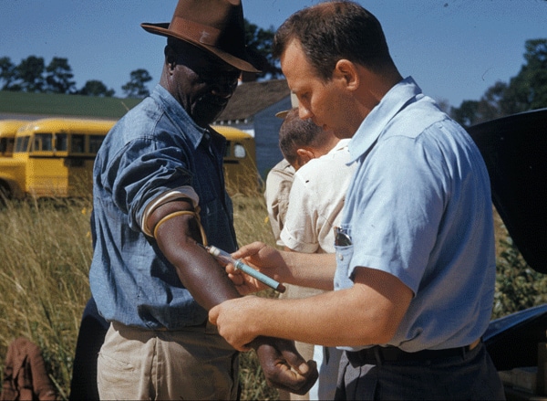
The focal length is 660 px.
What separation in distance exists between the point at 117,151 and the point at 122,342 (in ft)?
2.56

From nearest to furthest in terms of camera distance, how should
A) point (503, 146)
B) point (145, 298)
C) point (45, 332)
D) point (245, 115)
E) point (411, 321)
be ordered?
point (411, 321) < point (145, 298) < point (503, 146) < point (45, 332) < point (245, 115)

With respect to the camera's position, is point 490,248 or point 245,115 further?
point 245,115

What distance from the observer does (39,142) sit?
17656 mm

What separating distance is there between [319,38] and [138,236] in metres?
1.11

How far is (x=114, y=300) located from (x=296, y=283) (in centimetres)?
73

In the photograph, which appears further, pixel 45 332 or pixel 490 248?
pixel 45 332

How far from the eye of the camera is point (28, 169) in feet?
57.1

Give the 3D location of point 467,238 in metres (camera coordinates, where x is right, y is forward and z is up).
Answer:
(0.49, 1.69, -0.10)

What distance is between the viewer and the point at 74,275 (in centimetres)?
568

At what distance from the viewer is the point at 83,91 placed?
50.8m

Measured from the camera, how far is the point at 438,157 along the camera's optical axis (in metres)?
1.60

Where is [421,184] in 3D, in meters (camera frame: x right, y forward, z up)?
(0.34, 1.54, 0.04)

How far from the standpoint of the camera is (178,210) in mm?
2158

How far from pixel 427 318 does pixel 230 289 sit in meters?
0.60

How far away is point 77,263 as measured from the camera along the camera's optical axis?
5891 mm

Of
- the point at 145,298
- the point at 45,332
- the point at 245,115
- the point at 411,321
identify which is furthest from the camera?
the point at 245,115

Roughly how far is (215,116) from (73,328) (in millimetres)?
2866

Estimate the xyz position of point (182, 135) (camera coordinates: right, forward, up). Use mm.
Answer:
(-354, 2582, 253)

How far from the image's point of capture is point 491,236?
1.81 m

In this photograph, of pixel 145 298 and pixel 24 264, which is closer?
pixel 145 298

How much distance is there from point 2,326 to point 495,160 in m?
3.97

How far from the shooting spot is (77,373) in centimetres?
390
